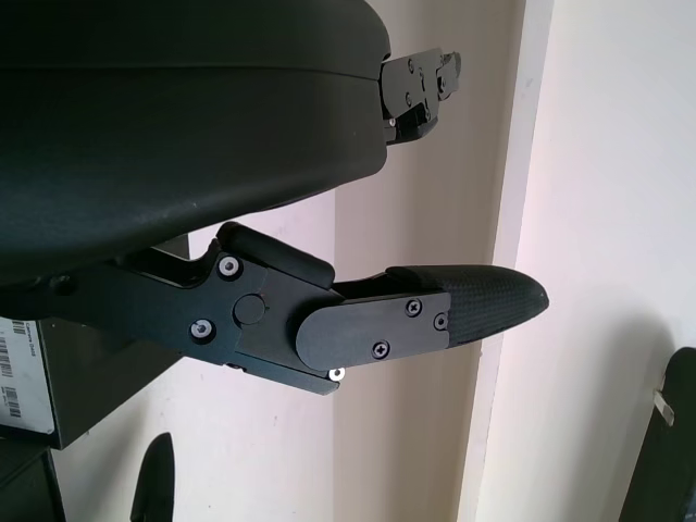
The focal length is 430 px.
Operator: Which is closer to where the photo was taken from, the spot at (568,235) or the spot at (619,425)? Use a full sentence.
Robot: Between the spot at (568,235) and the spot at (619,425), the one closer to the camera is the spot at (568,235).
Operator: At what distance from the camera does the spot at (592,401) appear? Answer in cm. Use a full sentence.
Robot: The camera sees the spot at (592,401) at a depth of 60.8 cm.
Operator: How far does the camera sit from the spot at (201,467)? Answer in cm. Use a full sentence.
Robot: Looking through the camera, the spot at (201,467) is about 29.4 cm away.
